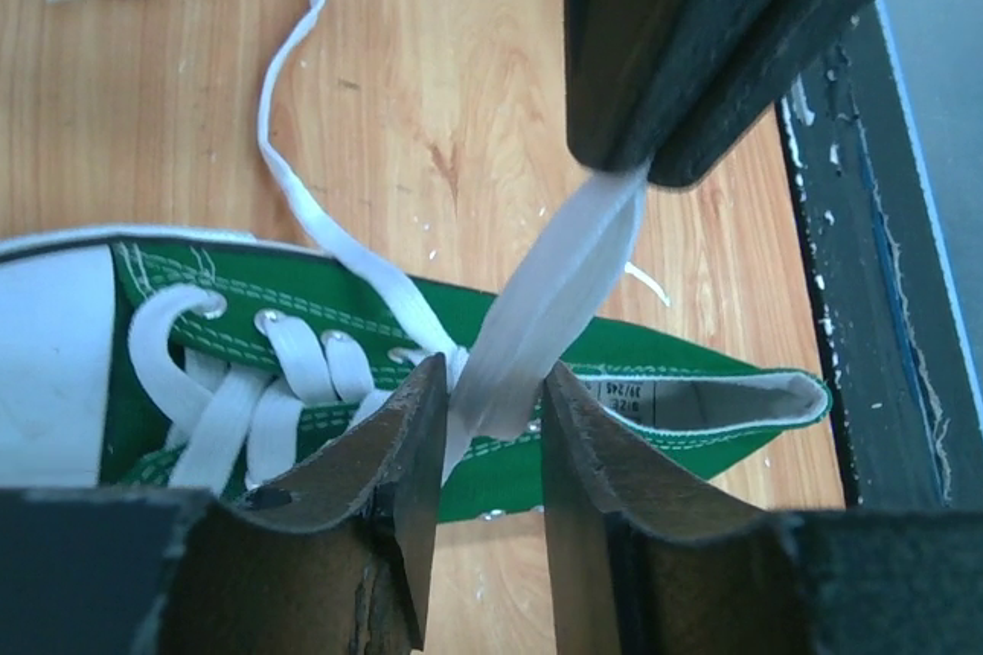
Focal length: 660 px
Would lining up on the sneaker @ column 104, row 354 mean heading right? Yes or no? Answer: no
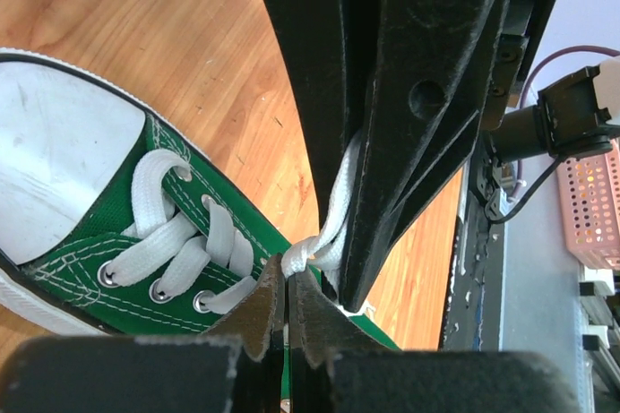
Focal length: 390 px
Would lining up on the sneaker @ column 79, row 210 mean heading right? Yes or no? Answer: no
